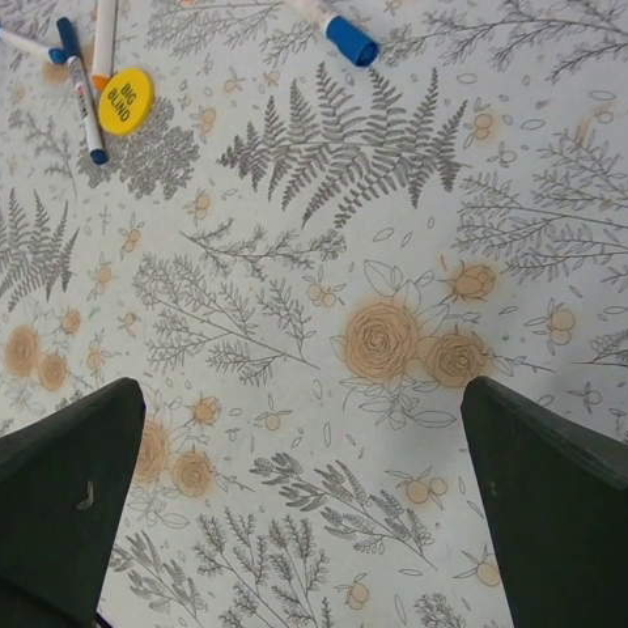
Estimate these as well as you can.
The gap from the gripper tips to the blue pen cap at [351, 39] is around 24 cm.
Measured from the fingertips, the yellow disc is 35 cm away.
